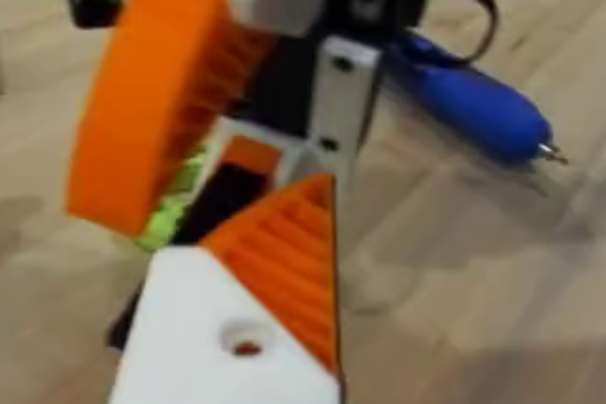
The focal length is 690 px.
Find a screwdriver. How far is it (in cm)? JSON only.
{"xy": [465, 99], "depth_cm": 50.1}
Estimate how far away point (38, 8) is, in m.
0.598
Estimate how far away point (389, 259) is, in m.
0.408
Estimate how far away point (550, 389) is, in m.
0.349
